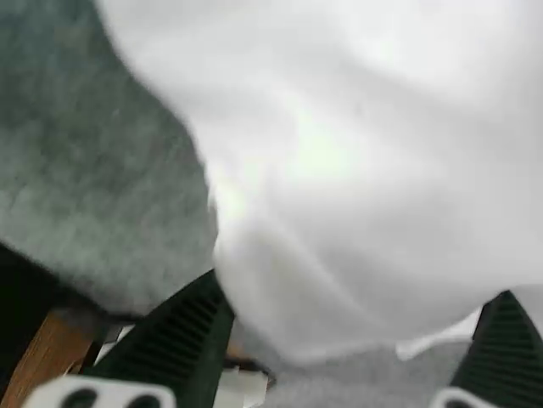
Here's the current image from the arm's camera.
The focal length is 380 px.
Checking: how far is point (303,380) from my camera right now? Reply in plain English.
Maybe 255 millimetres.
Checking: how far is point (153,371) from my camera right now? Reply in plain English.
Maybe 81 millimetres.
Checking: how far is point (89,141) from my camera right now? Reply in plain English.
Maybe 133 millimetres.
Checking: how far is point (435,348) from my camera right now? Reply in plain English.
Maybe 205 millimetres.
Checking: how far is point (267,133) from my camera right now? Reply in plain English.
Maybe 117 millimetres.
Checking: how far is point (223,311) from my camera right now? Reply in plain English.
Maybe 110 millimetres.
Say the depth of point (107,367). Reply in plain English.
It's roughly 79 millimetres from the lens.
